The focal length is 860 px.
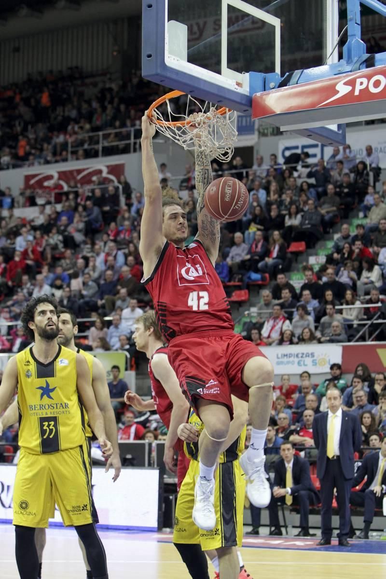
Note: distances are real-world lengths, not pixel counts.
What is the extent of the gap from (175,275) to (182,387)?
762 mm

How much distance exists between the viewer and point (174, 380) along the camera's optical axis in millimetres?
6188

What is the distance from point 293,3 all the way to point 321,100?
1.35 m

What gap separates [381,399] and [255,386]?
8.00 metres

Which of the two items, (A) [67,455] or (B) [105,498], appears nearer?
(A) [67,455]

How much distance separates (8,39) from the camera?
108 ft

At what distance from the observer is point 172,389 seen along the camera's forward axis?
616 cm

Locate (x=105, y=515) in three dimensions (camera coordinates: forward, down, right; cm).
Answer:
(1298, 340, -132)

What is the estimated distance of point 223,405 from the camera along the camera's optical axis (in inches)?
212

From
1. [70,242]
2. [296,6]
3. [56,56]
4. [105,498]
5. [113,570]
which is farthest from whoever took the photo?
[56,56]

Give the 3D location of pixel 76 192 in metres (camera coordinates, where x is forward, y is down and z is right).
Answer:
(25.39, -2.87, -3.41)

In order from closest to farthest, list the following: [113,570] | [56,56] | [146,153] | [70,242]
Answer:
1. [146,153]
2. [113,570]
3. [70,242]
4. [56,56]

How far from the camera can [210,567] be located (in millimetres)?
9484

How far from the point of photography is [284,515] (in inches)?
488

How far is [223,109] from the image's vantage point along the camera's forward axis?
268 inches

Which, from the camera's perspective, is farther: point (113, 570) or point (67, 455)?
point (113, 570)

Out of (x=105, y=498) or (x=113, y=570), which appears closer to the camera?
(x=113, y=570)

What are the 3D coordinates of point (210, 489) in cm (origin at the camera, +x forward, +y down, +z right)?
(555, 129, 11)

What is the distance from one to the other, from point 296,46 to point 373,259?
33.1ft

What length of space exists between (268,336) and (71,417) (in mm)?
10229

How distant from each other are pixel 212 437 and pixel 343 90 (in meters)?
2.55

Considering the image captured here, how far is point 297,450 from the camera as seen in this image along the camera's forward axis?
13094 mm

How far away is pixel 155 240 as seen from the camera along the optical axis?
579 centimetres
